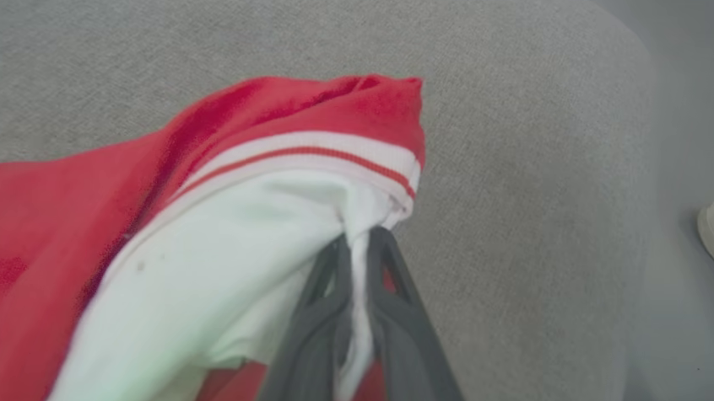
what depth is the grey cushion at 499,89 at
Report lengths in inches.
10.6 in
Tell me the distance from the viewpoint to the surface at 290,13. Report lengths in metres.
0.273 m
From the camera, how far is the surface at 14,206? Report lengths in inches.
6.5 in
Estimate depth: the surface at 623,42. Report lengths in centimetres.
33.4 cm
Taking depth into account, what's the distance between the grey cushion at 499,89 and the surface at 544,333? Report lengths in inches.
6.2 in
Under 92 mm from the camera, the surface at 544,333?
no
